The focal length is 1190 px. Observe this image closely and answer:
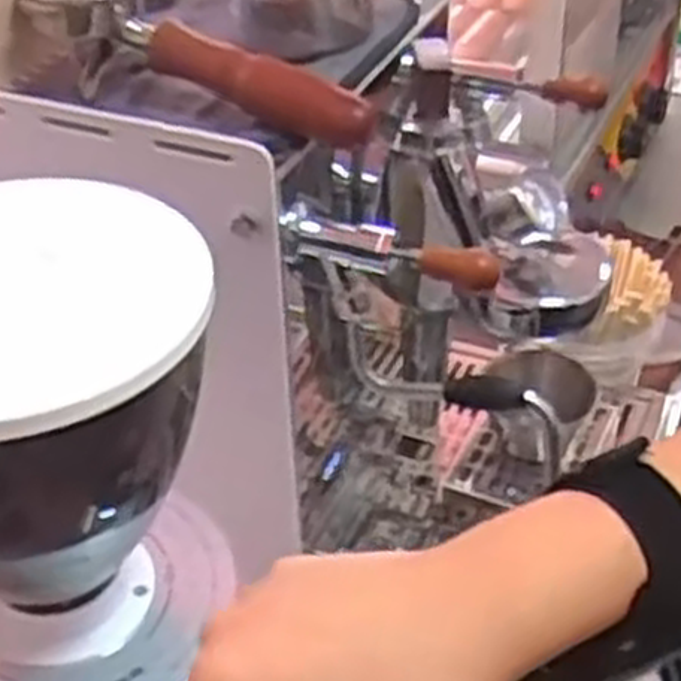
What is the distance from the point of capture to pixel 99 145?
633 mm

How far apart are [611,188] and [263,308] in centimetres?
69.2

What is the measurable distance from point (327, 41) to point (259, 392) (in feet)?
0.709

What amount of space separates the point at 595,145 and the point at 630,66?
8.39 inches

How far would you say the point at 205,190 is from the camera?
62.6 centimetres

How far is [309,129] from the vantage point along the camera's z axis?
0.618 m

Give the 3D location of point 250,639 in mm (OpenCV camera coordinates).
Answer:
(-28, 92, 368)

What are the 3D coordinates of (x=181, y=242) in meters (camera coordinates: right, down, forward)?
(-0.067, -0.042, 0.500)

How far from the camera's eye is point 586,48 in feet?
4.449

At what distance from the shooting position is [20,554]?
1.609ft

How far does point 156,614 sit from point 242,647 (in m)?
0.200

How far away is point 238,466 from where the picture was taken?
75.4 centimetres

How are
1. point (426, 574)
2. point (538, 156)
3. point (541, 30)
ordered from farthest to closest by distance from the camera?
point (541, 30), point (538, 156), point (426, 574)

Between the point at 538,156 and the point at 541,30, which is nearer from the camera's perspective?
the point at 538,156

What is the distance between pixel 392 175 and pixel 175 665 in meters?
0.318

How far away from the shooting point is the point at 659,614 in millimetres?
381

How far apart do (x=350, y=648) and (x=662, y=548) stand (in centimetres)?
10.3

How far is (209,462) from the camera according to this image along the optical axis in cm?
75.0

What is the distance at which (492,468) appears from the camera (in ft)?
2.512

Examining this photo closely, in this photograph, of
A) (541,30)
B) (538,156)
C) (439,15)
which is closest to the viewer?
(439,15)

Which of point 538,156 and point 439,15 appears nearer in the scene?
point 439,15

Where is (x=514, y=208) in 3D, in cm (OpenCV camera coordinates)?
(10.0, -7.7, 69.0)
